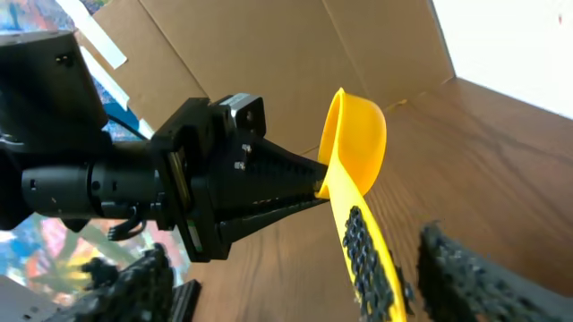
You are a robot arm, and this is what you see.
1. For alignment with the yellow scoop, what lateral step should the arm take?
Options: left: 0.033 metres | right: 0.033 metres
right: 0.033 metres
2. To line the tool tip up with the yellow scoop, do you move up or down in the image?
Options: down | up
up
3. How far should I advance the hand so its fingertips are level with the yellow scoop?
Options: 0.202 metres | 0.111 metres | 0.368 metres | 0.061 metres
0.061 metres
